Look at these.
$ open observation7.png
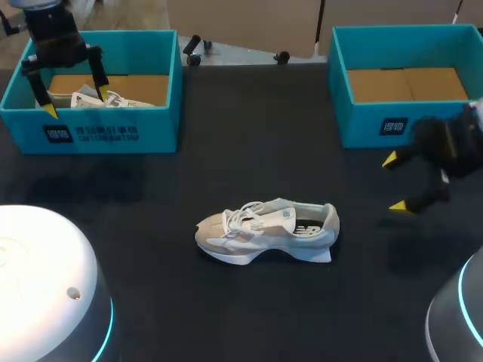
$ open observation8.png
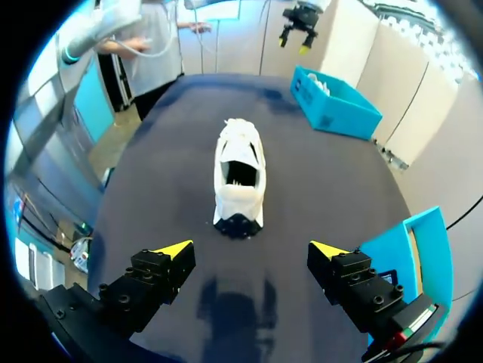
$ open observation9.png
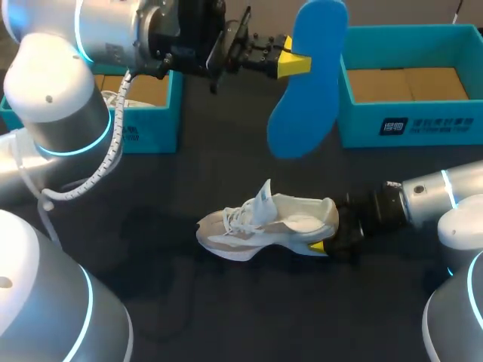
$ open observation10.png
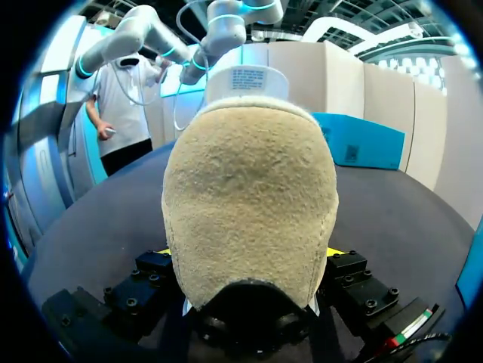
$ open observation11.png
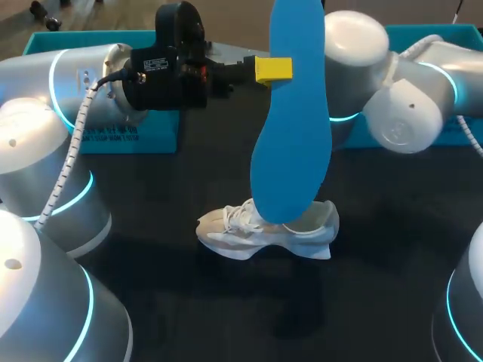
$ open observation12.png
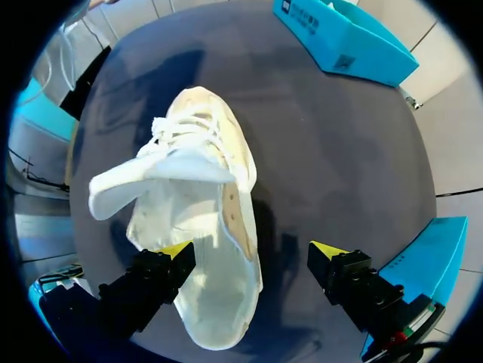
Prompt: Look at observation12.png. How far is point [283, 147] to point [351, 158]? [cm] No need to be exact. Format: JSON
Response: {"result_cm": 12}

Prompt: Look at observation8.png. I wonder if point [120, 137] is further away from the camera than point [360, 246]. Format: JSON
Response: {"result": true}

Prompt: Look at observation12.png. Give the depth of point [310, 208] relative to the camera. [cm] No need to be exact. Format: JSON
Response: {"result_cm": 21}

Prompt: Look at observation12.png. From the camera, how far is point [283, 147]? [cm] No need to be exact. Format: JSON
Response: {"result_cm": 22}

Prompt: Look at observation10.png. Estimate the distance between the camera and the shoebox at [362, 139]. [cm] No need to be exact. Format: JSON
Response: {"result_cm": 35}

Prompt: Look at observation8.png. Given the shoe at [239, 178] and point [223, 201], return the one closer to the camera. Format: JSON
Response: {"result": "point [223, 201]"}

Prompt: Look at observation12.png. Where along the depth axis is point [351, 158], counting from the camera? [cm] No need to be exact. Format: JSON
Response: {"result_cm": 22}

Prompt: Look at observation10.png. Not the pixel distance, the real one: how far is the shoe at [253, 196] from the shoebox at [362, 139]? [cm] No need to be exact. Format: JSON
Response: {"result_cm": 45}

